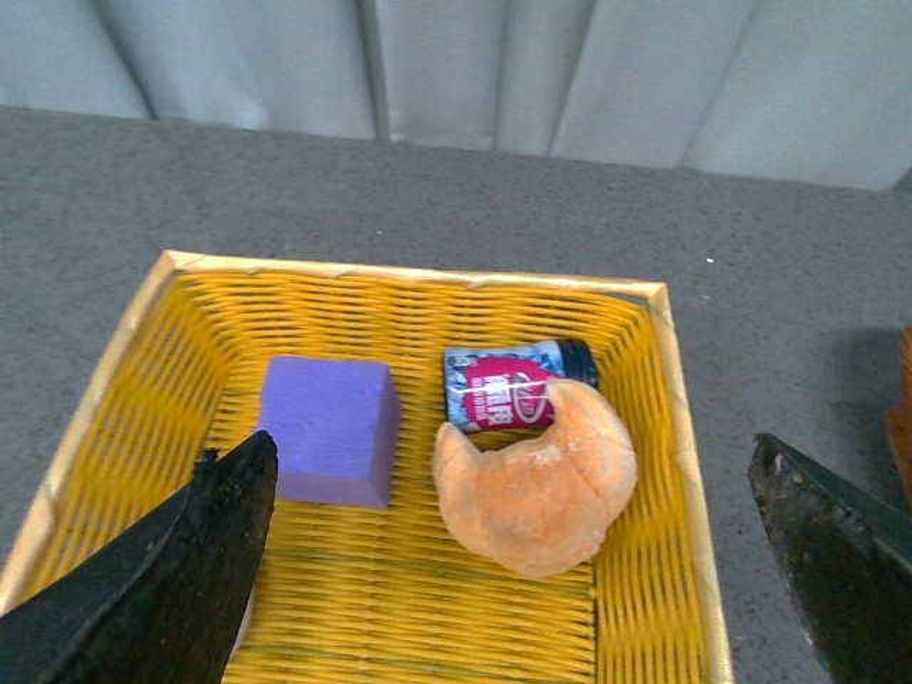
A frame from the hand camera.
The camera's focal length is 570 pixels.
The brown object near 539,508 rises 7.3 cm from the work surface.
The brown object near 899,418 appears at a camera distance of 31.1 cm.
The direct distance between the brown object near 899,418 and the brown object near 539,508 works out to 22.0 cm.
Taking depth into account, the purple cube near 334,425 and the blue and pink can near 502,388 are 8.3 cm apart.
